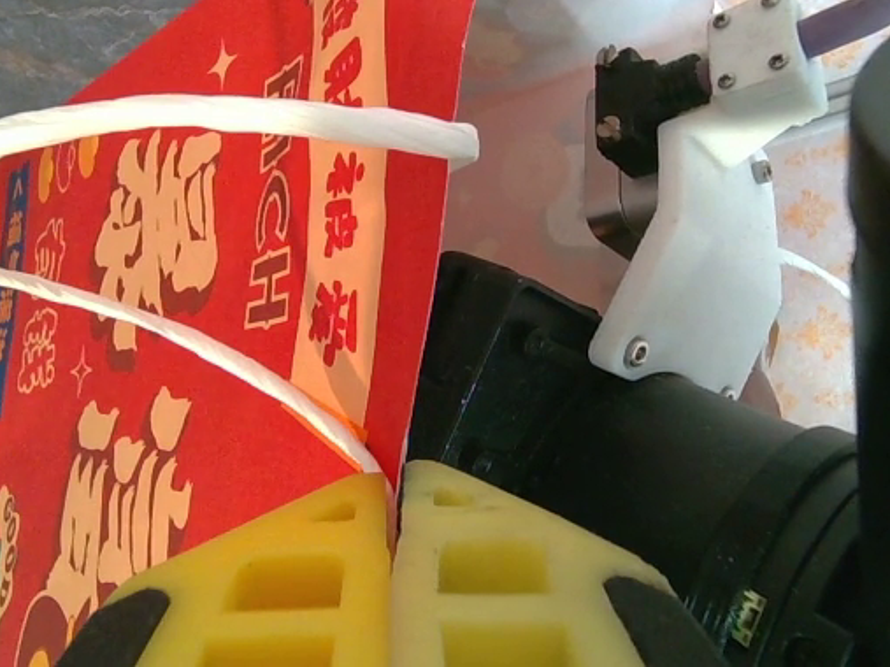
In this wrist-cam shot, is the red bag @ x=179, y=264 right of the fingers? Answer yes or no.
No.
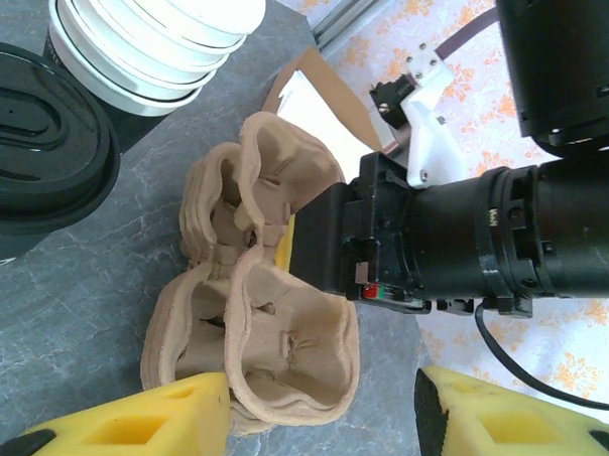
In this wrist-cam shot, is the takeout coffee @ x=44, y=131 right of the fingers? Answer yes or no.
No.
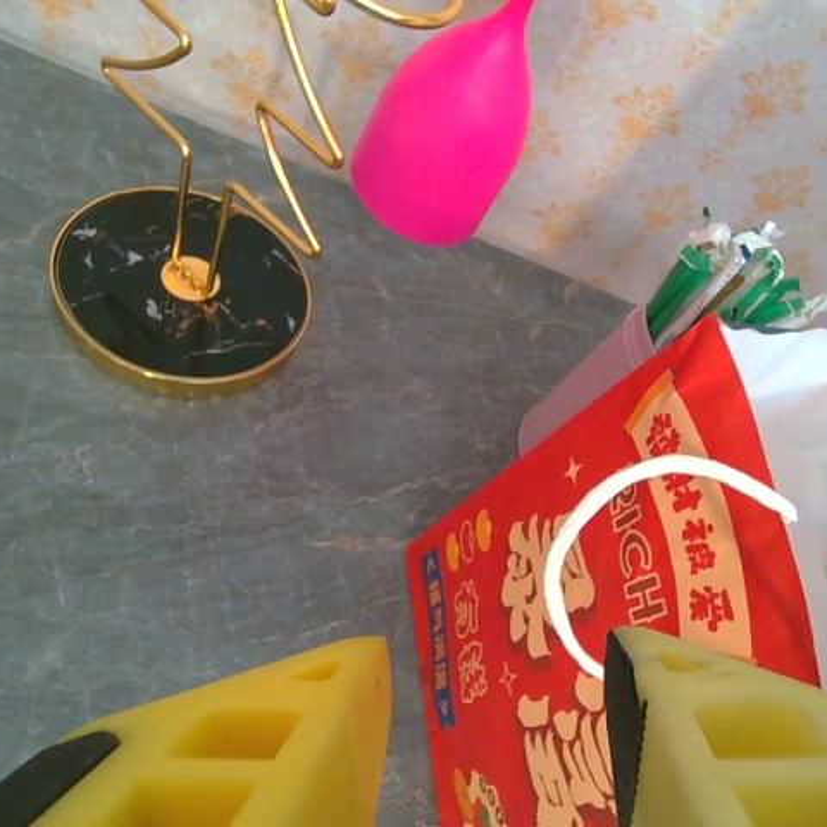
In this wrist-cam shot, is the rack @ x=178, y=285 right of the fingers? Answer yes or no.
No.
